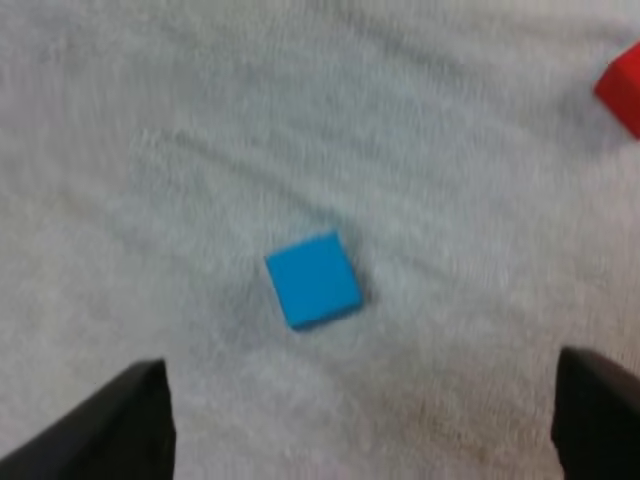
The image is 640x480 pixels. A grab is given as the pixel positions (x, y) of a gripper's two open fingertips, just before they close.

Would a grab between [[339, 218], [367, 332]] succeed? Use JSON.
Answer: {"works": true}

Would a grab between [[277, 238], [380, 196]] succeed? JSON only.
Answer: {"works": false, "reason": "slips"}

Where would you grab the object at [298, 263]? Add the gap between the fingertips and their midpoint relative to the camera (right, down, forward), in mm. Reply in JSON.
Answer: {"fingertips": [[265, 305], [372, 265]], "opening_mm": 63, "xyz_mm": [-5, 20, 335]}

